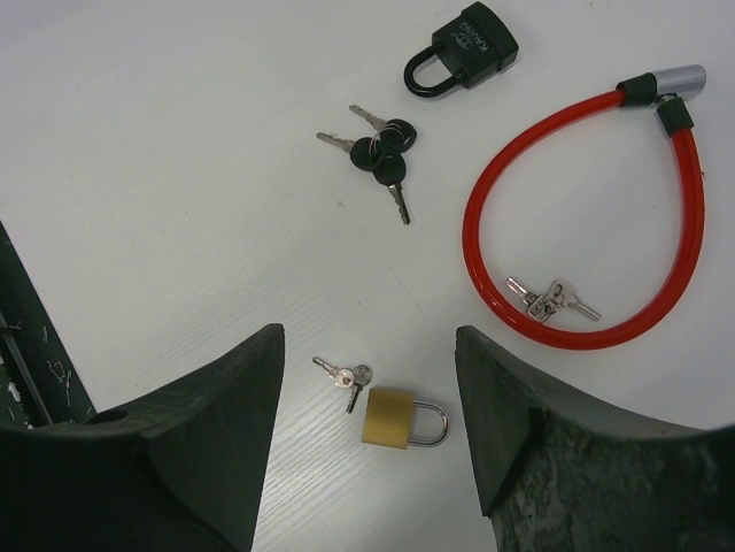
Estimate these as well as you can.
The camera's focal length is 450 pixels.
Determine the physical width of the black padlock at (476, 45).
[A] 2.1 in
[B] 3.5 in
[A] 2.1 in

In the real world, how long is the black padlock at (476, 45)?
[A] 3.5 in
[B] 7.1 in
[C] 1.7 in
[A] 3.5 in

